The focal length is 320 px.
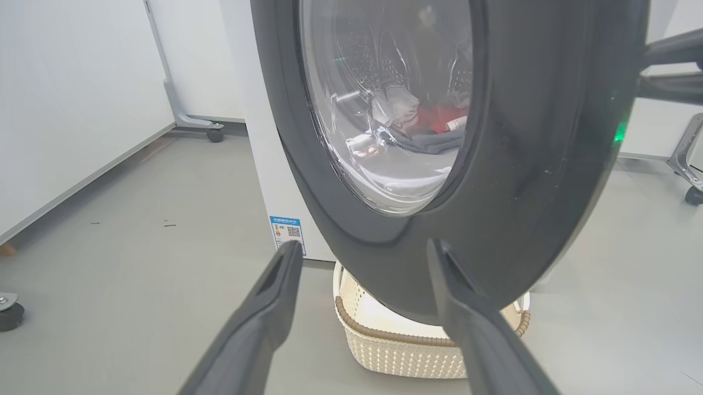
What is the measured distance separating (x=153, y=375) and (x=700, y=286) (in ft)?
3.46

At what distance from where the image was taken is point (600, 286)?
63.2cm

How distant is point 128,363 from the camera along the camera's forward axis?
20.79 inches

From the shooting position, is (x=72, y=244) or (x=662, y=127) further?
(x=662, y=127)

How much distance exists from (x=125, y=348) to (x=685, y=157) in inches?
59.85

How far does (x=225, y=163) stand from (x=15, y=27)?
0.59 meters

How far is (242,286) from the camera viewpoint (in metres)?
0.66

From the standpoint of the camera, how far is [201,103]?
4.013ft

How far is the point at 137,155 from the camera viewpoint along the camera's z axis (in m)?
1.17

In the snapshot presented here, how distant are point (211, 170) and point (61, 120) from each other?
0.40m

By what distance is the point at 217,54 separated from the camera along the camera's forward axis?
108.0cm

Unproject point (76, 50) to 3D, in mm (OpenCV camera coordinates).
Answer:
(-723, -388, 818)

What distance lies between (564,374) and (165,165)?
1200 millimetres

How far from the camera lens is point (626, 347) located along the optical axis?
52.2 cm

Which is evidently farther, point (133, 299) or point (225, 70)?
point (225, 70)

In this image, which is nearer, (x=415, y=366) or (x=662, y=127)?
(x=415, y=366)

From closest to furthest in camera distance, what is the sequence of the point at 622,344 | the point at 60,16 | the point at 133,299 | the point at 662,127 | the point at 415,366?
1. the point at 415,366
2. the point at 622,344
3. the point at 133,299
4. the point at 60,16
5. the point at 662,127

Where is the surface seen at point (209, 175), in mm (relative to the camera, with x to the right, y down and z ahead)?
(-455, -68, 1034)

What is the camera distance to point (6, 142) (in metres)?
0.69

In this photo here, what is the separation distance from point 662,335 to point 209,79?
4.563ft

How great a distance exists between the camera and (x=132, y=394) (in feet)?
1.60

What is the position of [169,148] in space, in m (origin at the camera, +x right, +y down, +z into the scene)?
(-0.684, -0.181, 1.208)

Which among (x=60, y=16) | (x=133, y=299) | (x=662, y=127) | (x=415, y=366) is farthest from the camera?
(x=662, y=127)
